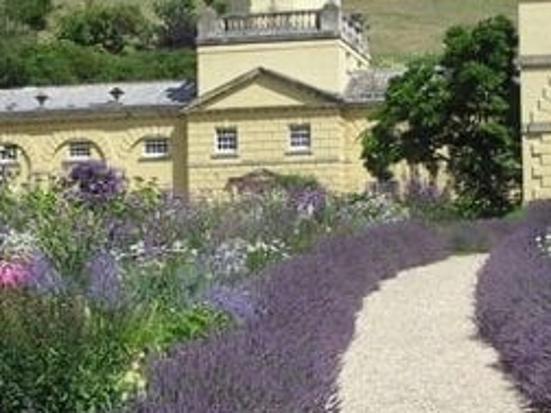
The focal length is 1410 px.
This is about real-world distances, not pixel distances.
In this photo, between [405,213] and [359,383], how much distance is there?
18465mm

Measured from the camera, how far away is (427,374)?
11.3m

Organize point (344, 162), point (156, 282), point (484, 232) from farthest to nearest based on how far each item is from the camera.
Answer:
point (344, 162) → point (484, 232) → point (156, 282)

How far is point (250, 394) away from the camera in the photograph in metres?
6.23

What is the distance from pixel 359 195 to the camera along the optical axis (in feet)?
104

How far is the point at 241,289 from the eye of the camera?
36.1 feet

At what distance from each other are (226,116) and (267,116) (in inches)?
53.8

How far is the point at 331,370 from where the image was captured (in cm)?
889

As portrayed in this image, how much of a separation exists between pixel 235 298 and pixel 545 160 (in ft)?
93.8

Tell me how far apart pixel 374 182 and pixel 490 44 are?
19.1ft

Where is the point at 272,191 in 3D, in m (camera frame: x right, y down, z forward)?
(-0.06, -0.27, 24.84)

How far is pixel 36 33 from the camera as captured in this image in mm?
70321

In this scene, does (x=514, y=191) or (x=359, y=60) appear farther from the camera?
(x=359, y=60)

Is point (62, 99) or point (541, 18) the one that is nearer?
point (541, 18)

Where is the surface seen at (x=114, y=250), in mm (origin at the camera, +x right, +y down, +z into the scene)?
(-1459, 398, 12768)

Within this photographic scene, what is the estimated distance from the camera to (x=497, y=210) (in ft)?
126

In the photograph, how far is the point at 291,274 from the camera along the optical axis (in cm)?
1290

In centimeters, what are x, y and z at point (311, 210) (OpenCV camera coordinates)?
(56, 7, 2244)

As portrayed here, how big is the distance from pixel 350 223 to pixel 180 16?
4781 cm

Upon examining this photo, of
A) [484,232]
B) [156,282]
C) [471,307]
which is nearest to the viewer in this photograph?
[156,282]

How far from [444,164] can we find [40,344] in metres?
35.1

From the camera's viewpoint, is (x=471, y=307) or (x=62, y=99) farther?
(x=62, y=99)

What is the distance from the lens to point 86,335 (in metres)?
6.88
